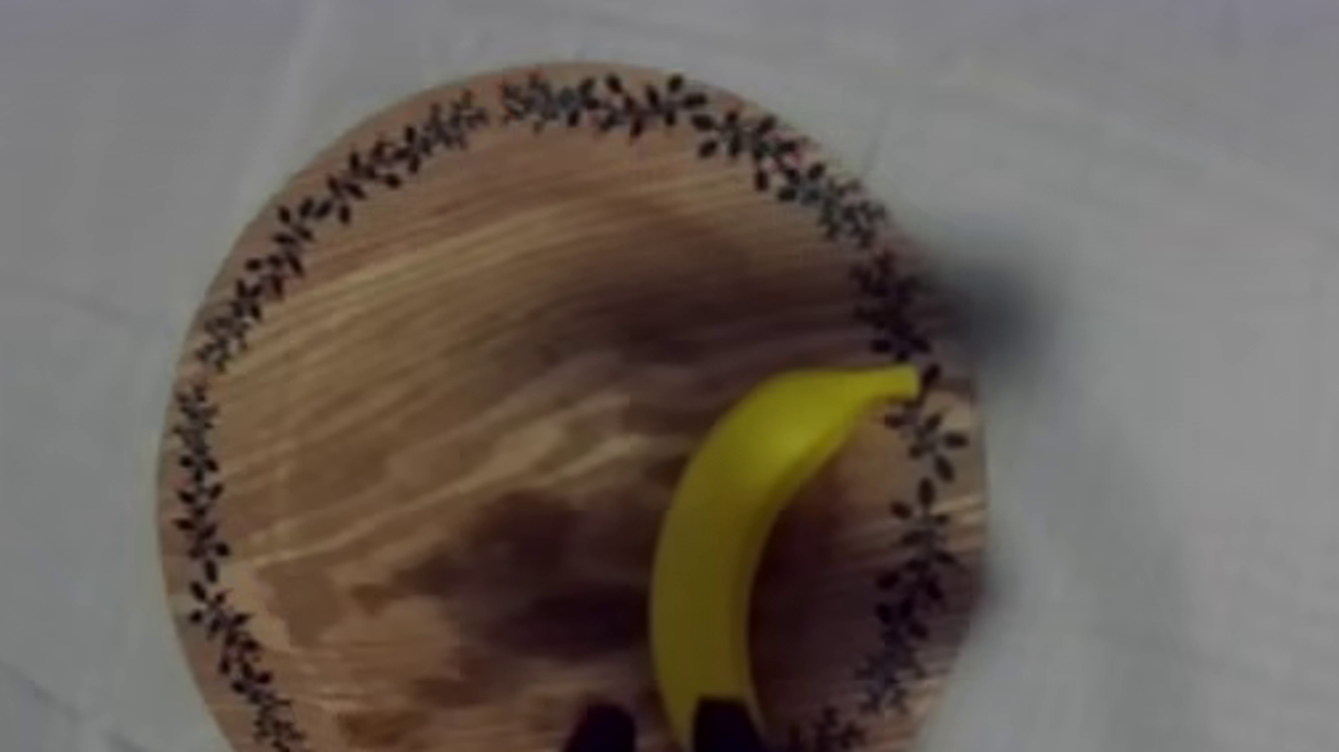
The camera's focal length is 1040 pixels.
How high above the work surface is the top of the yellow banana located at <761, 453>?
1.4 in.

